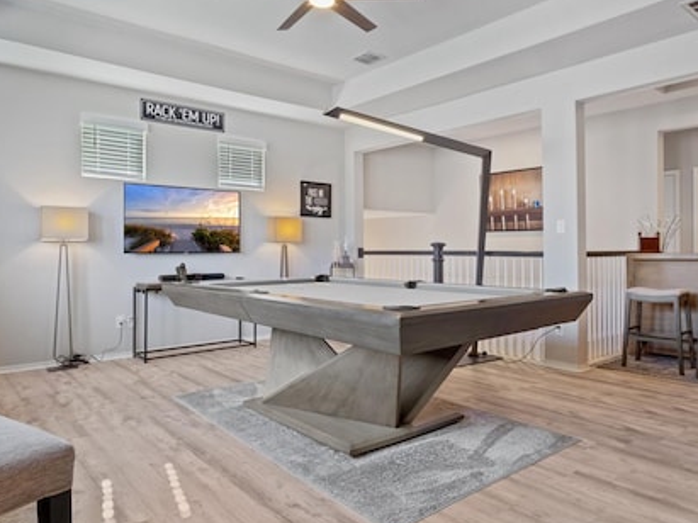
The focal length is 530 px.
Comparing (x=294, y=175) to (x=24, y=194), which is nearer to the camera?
(x=24, y=194)

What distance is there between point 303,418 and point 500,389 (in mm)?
1592

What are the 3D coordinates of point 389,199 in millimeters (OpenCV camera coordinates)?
(637, -938, 7942)

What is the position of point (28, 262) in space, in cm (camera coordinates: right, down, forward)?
(-287, 1, 508)

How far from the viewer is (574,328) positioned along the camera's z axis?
4.52 metres

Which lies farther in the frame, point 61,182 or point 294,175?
point 294,175

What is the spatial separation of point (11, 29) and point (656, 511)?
5.37 m

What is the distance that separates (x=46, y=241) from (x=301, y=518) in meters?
4.11

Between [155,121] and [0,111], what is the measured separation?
51.3 inches

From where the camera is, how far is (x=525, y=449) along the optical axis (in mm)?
2707

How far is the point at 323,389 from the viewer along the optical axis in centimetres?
316

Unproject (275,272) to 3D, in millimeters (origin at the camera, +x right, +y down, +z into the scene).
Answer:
(-870, 133, 6587)

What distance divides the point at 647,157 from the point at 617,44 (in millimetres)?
2458

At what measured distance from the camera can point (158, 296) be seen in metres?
5.75

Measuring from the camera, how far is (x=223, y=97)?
5773 millimetres

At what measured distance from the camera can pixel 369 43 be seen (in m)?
5.04

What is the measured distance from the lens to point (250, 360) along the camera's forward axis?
522 cm

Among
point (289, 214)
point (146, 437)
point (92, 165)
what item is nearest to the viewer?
point (146, 437)

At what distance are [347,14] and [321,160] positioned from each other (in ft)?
11.3

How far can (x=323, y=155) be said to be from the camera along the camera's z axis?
703 centimetres

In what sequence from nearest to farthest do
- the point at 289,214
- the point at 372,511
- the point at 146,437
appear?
1. the point at 372,511
2. the point at 146,437
3. the point at 289,214

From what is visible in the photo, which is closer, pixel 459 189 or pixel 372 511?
pixel 372 511

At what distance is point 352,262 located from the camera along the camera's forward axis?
6.62 m
